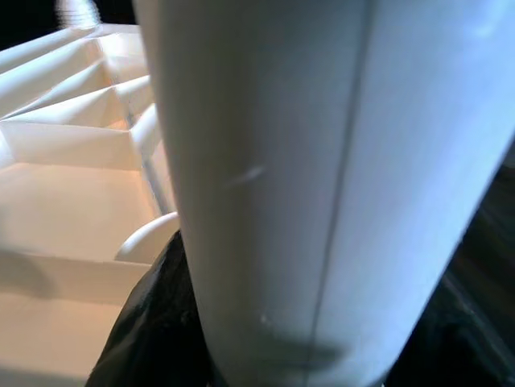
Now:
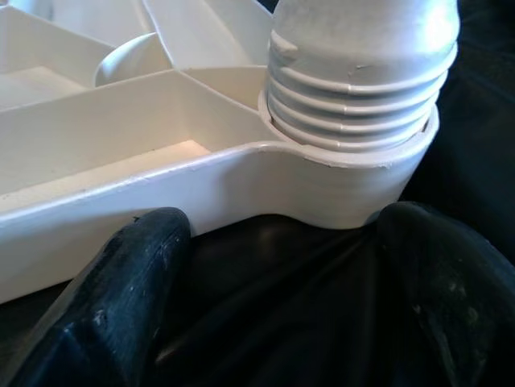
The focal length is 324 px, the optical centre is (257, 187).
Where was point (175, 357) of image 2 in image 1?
out of view
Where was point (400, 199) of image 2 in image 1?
out of view
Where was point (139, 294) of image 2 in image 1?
on the gripper
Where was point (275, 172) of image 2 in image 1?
out of view
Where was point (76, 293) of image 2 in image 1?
on the gripper
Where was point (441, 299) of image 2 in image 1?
on the gripper
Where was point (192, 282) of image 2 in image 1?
out of view
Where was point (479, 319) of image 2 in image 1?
on the gripper
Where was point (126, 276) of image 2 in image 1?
on the gripper
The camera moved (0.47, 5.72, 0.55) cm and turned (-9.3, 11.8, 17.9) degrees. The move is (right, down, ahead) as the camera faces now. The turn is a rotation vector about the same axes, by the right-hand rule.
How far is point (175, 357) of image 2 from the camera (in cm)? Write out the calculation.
Match in image 1: out of view, so can't triangulate
Depth ≈ 8.3 cm
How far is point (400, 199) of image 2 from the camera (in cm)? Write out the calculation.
Match in image 1: out of view, so can't triangulate
Depth ≈ 12.3 cm
